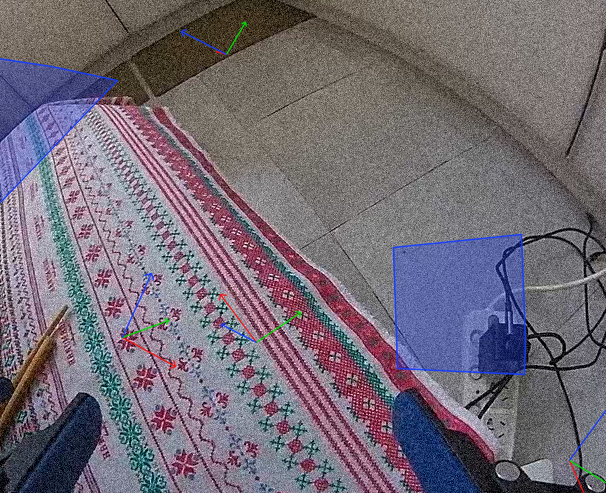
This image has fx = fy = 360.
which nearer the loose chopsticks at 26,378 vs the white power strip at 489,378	loose chopsticks
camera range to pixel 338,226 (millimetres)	522
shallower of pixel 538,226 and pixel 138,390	pixel 138,390
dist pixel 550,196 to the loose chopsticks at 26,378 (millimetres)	681
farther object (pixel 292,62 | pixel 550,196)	pixel 292,62
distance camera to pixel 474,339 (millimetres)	382
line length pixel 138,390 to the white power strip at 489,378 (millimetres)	358
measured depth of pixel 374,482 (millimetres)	137
